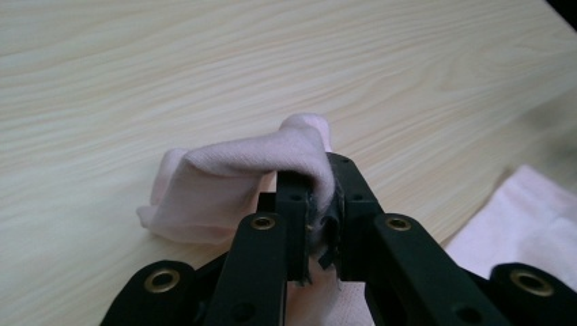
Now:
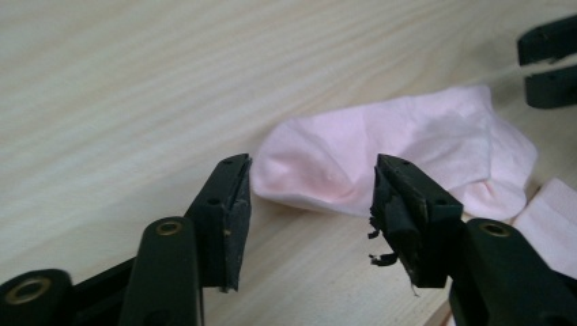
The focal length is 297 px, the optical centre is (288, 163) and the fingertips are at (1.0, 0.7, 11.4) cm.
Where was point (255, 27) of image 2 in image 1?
[291, 36]
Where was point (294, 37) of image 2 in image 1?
[320, 46]
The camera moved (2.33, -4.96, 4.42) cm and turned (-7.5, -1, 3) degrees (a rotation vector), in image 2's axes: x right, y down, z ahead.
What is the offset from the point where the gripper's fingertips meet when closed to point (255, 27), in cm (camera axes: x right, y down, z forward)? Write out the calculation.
Same point in image 1: (291, 36)
Lens distortion: small
Without the rotation = (291, 36) rotated by (7.5, 1, -3) degrees = (288, -13)
Disparity in y = -13 - 27 = -40 px
Pixels from centre = -13 - 163 = -176 px
Depth = (focal length × move down - pixels from centre × move ahead) / disparity = (297 × (-4.96) - (-176) × 4.42) / (-40) = (-1473.12 - (-777.92)) / (-40) = -695.2 / (-40) = 17.4 cm
Right of the camera = (x - centre x) × depth / focal length = (255 - 288) × 17.4 / 297 = -1.9 cm
Down from the camera = (y - centre y) × depth / focal length = (27 - 163) × 17.4 / 297 = -8.0 cm
Offset = (right, down, depth) - fingertips = (-1.9, -8.0, 17.4) - (1.0, 0.7, 11.4) = (-2.9, -8.7, 6.0) cm
If I closed now, would that point be between the fingertips? no
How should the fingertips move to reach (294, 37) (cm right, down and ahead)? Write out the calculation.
Same point in image 1: (320, 46)
Lens distortion: small
Without the rotation = (320, 46) rotated by (7.5, 1, -3) degrees = (320, -4)
Disparity in y = -4 - 37 = -41 px
Pixels from centre = -4 - 163 = -167 px
Depth = (focal length × move down - pixels from centre × move ahead) / disparity = (297 × (-4.96) - (-167) × 4.42) / (-41) = (-1473.12 - (-738.14)) / (-41) = -734.98 / (-41) = 17.9 cm
Right of the camera = (x - centre x) × depth / focal length = (294 - 288) × 17.9 / 297 = 0.4 cm
Down from the camera = (y - centre y) × depth / focal length = (37 - 163) × 17.9 / 297 = -7.6 cm
Offset = (right, down, depth) - fingertips = (0.4, -7.6, 17.9) - (1.0, 0.7, 11.4) = (-0.6, -8.3, 6.5) cm
If I closed now, would that point be between the fingertips? no
